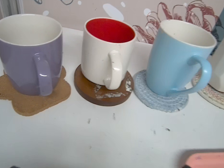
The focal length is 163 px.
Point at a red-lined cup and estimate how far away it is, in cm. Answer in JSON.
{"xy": [106, 56], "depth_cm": 23.3}
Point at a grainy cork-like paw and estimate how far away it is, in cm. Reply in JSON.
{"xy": [30, 99], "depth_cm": 24.5}
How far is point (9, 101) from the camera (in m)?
0.243
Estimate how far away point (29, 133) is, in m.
0.213
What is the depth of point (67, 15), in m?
0.457
